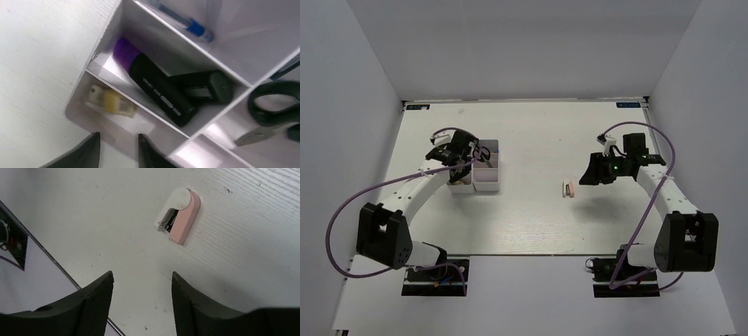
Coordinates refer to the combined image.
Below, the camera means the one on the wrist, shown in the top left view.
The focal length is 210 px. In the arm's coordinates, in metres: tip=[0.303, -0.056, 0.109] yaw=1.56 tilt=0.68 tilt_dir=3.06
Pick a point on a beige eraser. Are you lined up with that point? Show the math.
Beige eraser: pixel (113, 102)
Spot straight below the gripper: (117, 115)
Error right in the picture ≈ -0.004 m
Error up in the picture ≈ 0.014 m
Picture right, in the arm's axes = (cos(yaw), sin(yaw)) = (cos(1.56), sin(1.56)) = (0.011, 1.000)
Picture up, in the arm's axes = (-sin(yaw), cos(yaw)) = (-1.000, 0.011)
Move = error right × picture right + error up × picture up = -0.004 × (0.011, 1.000) + 0.014 × (-1.000, 0.011) = (-0.014, -0.004) m
Target = tip + move = (0.303, -0.056) + (-0.014, -0.004) = (0.289, -0.060) m
Length of the move = √((-0.014)² + (-0.004)²) = 0.015 m
Lined up (within 0.02 m)? 0.015 < 0.02, so yes
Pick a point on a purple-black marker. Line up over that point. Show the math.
Purple-black marker: pixel (154, 88)
Spot straight below the gripper: (117, 115)
Error right in the picture ≈ 0.033 m
Error up in the picture ≈ 0.031 m
Picture right, in the arm's axes = (cos(yaw), sin(yaw)) = (cos(1.56), sin(1.56)) = (0.011, 1.000)
Picture up, in the arm's axes = (-sin(yaw), cos(yaw)) = (-1.000, 0.011)
Move = error right × picture right + error up × picture up = 0.033 × (0.011, 1.000) + 0.031 × (-1.000, 0.011) = (-0.031, 0.033) m
Target = tip + move = (0.303, -0.056) + (-0.031, 0.033) = (0.272, -0.023) m
Length of the move = √((-0.031)² + 0.033²) = 0.045 m
Lined up already (within 0.02 m)? 0.045 ≥ 0.02, so no
